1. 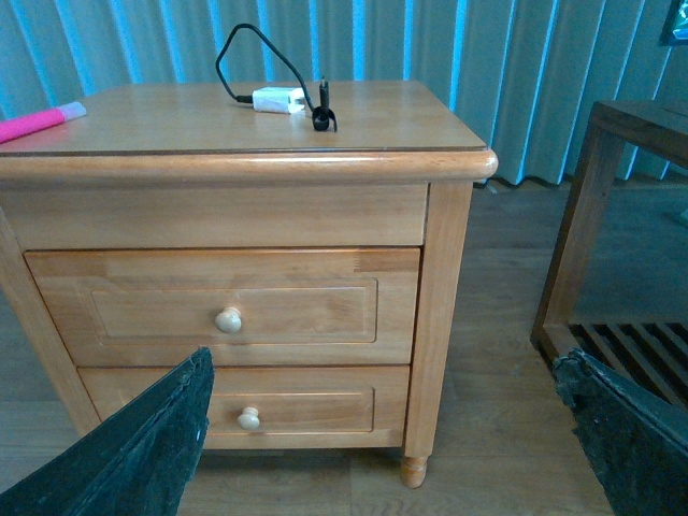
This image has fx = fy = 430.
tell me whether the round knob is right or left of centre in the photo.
Left.
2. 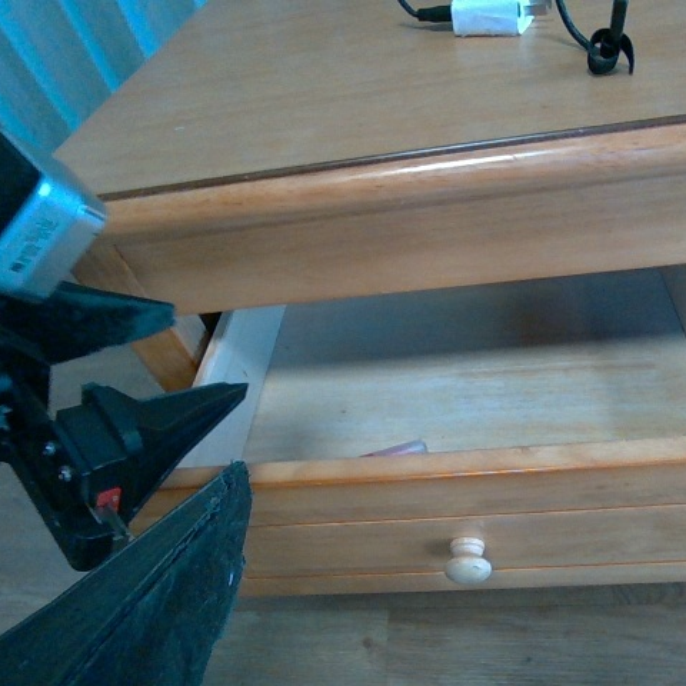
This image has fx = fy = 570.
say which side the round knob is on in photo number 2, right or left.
Right.
